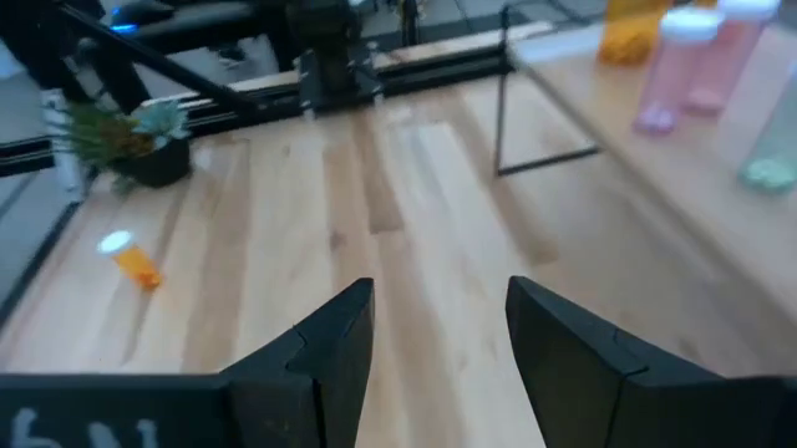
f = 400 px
If the gripper was sweeping rightward in the camera view to line up with the small orange bottle at column 117, row 247 and stopped now, which describes its error, stopped short or overshot?
overshot
If the small orange bottle at column 117, row 247 stays put and the white cap at column 690, row 24 is nudged so they separate, which way is the white cap at column 690, row 24 nudged, left or right, as the camera sees it?
right
With focus locked on the small orange bottle at column 117, row 247, does the white cap at column 690, row 24 sit in front of the focus or behind the focus?
in front of the focus
